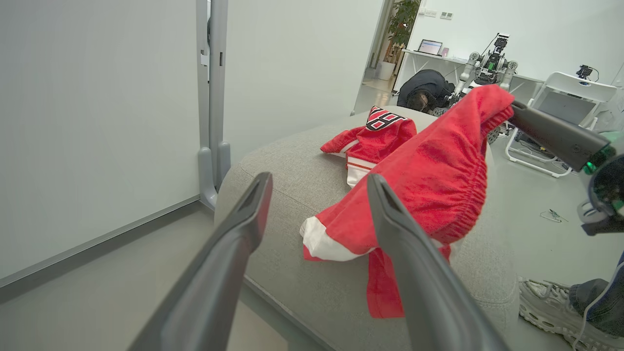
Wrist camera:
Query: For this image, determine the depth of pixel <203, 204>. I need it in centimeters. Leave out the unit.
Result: 86.6
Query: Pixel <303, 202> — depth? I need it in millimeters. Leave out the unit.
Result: 415
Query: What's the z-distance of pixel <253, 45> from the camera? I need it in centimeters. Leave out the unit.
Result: 70.2
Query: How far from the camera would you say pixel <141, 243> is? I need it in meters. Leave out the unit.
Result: 0.673
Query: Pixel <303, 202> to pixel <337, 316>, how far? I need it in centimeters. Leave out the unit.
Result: 20.0
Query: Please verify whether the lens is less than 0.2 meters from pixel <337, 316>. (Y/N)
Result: N
